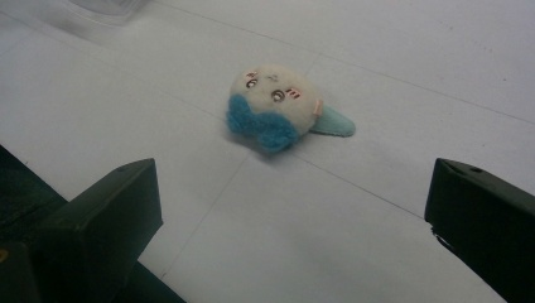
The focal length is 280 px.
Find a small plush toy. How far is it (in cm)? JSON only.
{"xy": [278, 110], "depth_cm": 16.9}
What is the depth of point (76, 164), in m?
0.209
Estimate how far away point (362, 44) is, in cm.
22.6
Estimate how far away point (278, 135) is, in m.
0.171
